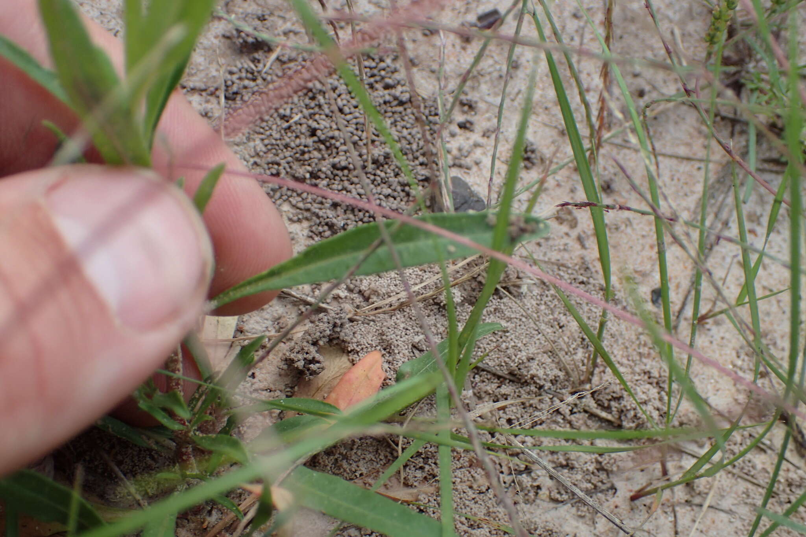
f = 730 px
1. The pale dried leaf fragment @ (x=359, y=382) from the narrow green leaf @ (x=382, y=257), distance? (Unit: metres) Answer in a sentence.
Going straight from the pale dried leaf fragment @ (x=359, y=382) to the narrow green leaf @ (x=382, y=257) covers 0.035m.
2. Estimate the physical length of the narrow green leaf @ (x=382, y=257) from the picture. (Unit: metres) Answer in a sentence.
Physically, the narrow green leaf @ (x=382, y=257) is about 0.042m in length.
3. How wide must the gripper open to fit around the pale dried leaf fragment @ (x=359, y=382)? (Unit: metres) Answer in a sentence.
The pale dried leaf fragment @ (x=359, y=382) measures 0.005m across.
